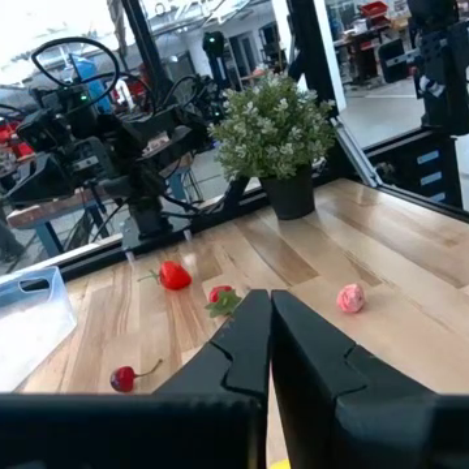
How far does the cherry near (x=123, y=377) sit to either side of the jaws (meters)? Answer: left 0.119 meters
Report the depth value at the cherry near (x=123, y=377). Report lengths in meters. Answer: approx. 0.396 meters
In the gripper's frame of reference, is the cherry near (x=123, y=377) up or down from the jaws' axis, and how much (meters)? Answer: down 0.203 meters
